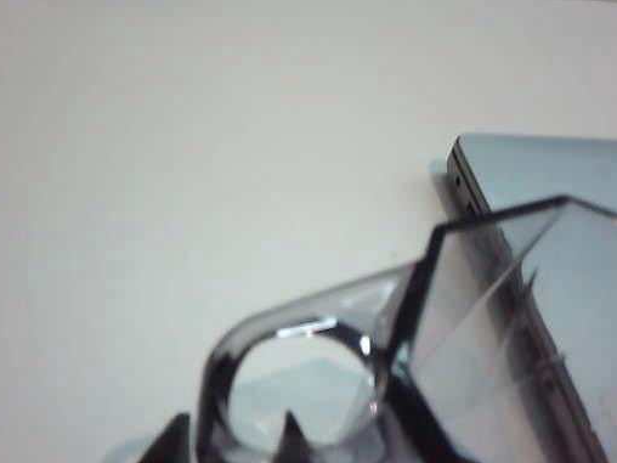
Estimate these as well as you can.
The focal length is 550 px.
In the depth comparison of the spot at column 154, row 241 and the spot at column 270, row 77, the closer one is the spot at column 154, row 241.
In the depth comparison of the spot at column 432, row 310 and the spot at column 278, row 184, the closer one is the spot at column 432, row 310.
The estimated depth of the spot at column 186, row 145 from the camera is 250 millimeters.
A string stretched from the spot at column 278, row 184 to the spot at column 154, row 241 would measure 62 millimeters.
